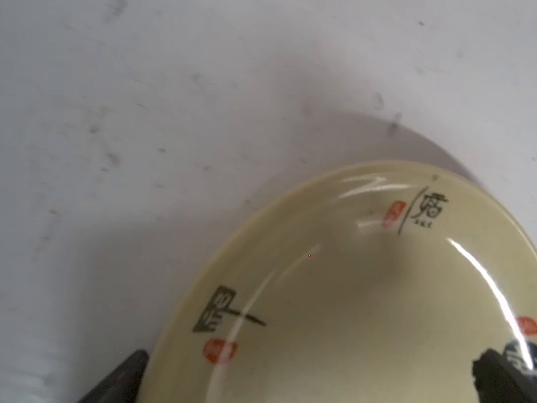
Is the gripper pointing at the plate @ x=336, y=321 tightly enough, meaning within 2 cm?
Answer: yes
